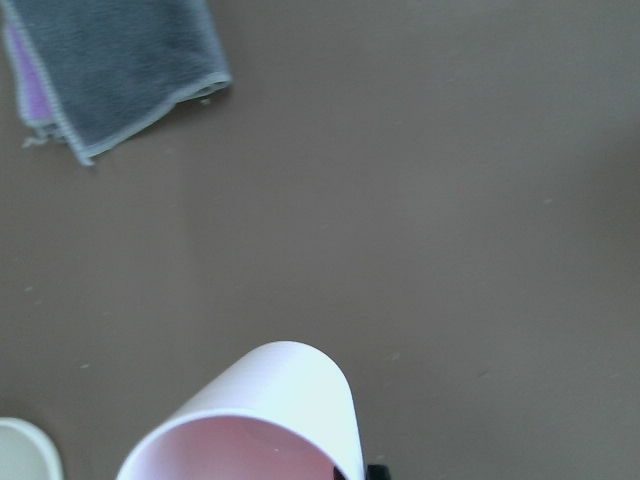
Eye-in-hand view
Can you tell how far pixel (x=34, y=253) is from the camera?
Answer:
Looks like 29.4 cm.
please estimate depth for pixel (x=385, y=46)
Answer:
Roughly 25.0 cm.
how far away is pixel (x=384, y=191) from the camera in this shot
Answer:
Somewhere near 25.6 cm.
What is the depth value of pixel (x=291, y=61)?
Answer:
The depth is 25.8 cm.
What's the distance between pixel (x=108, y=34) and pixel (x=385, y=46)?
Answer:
About 15.8 cm, straight-line.
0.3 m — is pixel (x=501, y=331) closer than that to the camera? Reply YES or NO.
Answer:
YES
